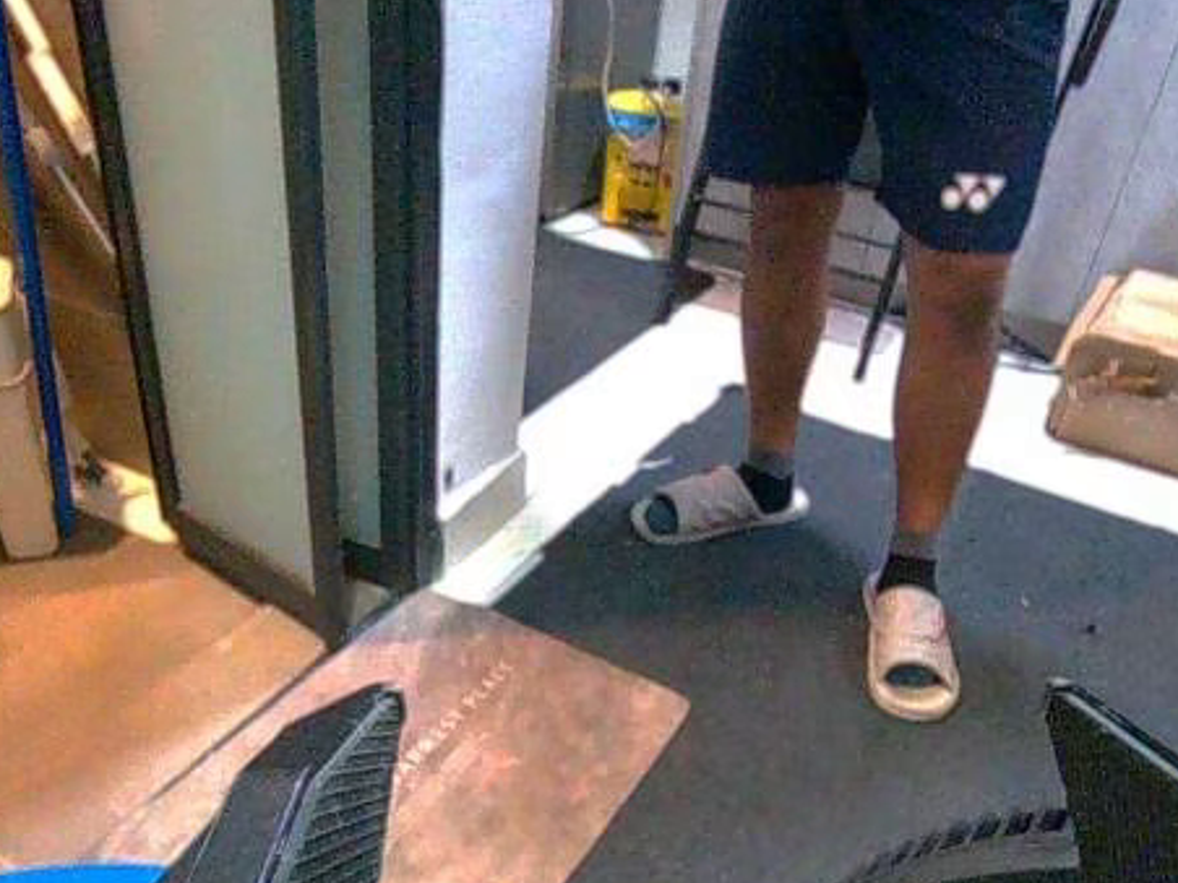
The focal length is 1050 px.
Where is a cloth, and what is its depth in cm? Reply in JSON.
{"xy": [957, 69], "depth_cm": 95.6}
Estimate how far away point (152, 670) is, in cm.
109.6
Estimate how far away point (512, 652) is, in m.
1.168
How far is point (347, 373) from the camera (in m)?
1.056
